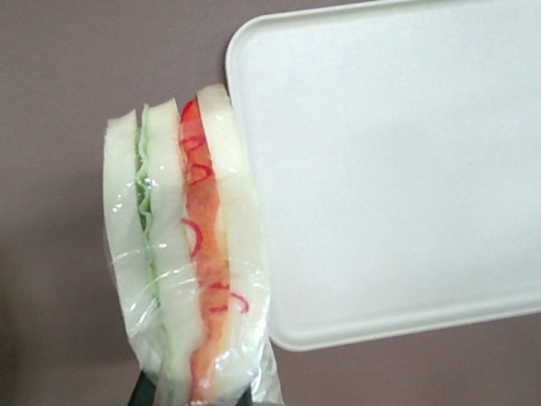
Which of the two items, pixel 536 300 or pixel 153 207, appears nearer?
pixel 153 207

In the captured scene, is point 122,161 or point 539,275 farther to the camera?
point 539,275

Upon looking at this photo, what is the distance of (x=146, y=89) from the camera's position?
1.221 ft

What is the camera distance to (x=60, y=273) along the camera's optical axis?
1.259 feet

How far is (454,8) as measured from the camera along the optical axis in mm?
392

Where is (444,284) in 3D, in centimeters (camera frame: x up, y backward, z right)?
(-7.0, -42.7, 14.7)

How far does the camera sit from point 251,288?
0.481ft

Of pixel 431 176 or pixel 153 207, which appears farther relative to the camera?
pixel 431 176

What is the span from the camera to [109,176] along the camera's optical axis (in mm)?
168

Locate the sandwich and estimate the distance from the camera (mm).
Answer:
(185, 255), 149 mm

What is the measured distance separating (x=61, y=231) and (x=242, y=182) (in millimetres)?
268

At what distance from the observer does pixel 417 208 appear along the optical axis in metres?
0.413

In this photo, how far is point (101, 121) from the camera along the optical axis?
1.218 feet

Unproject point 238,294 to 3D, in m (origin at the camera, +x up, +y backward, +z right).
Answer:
(-0.027, -0.144, -0.010)

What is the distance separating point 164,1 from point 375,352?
1.094ft

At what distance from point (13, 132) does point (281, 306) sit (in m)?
0.253

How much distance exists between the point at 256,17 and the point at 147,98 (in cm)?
10.2

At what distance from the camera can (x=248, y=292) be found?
0.146m
